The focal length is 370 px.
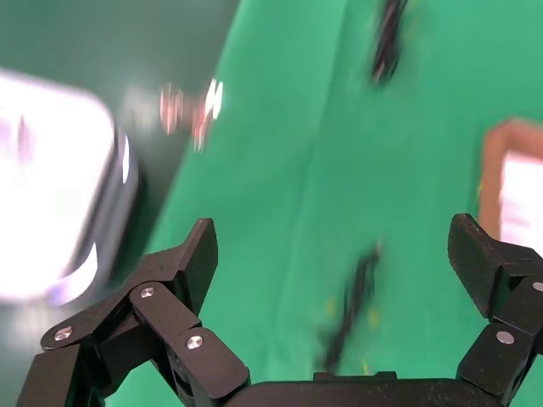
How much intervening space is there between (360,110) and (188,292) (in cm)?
44.3

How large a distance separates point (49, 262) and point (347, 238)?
32.4 cm

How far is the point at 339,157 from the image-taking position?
1.578ft

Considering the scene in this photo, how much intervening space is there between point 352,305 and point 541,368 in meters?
0.27

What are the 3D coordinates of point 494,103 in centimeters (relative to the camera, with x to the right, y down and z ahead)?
(34.2, -15.5, 53.5)

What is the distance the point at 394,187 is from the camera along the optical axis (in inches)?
18.85

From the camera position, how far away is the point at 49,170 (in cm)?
41.9

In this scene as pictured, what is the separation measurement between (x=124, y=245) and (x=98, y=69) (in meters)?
0.22

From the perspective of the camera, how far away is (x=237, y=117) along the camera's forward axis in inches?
18.87

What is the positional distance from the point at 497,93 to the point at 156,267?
0.61m

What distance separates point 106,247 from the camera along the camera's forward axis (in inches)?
16.42

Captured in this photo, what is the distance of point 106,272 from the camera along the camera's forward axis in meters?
0.41

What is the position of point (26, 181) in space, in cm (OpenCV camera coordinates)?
(-25.6, -2.4, 41.4)

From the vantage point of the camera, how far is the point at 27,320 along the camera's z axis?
0.39 metres

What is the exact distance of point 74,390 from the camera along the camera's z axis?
78mm

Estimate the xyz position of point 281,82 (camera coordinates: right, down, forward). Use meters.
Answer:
(0.014, -0.163, 0.500)

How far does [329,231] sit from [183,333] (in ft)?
1.24

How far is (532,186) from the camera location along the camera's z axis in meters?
0.50
